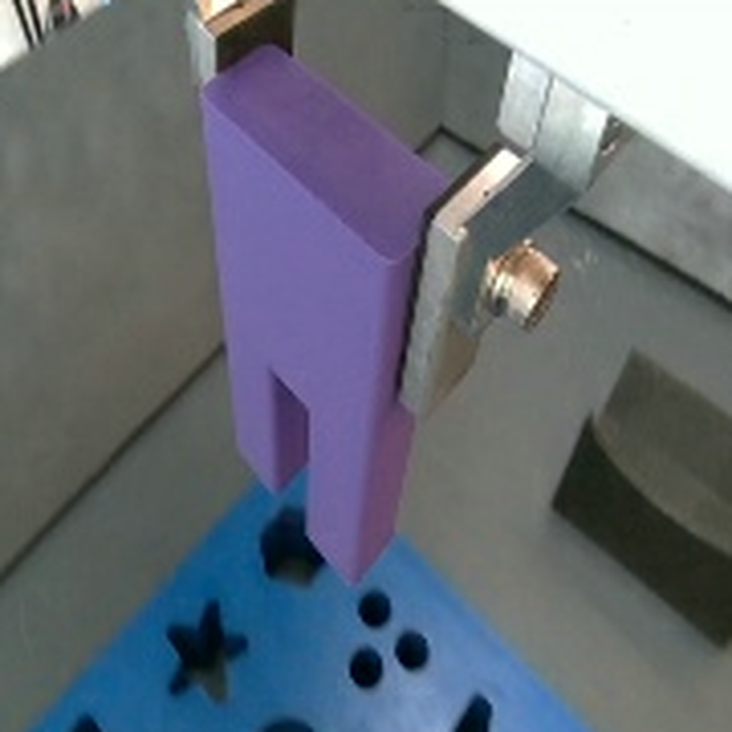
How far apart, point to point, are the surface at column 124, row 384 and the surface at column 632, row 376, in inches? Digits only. 14.5
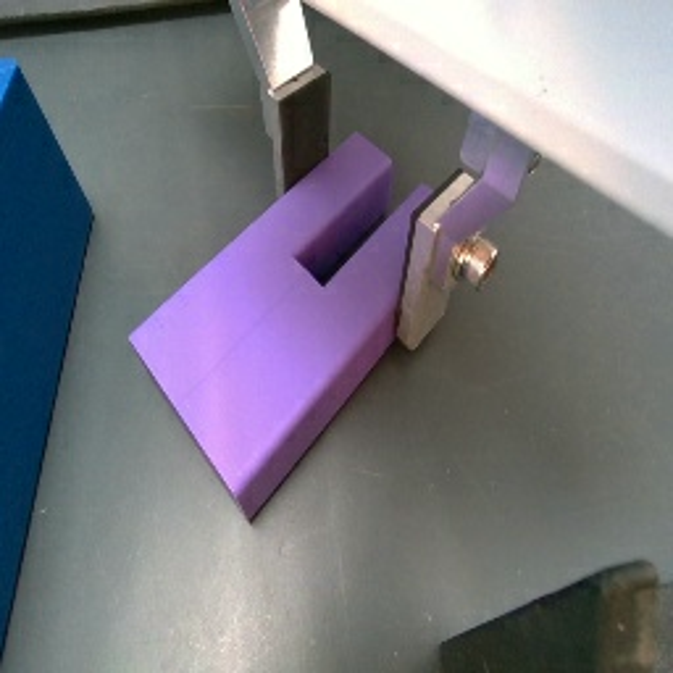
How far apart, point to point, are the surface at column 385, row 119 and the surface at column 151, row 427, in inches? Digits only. 5.7
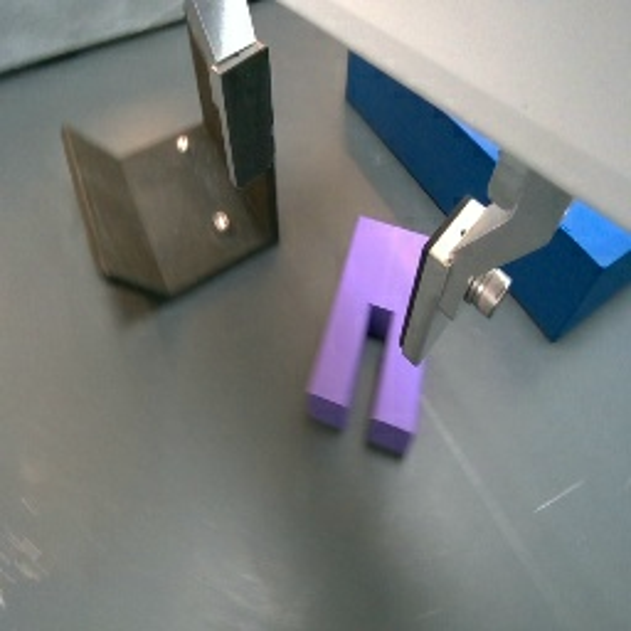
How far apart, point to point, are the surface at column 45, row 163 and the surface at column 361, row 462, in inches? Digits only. 11.6
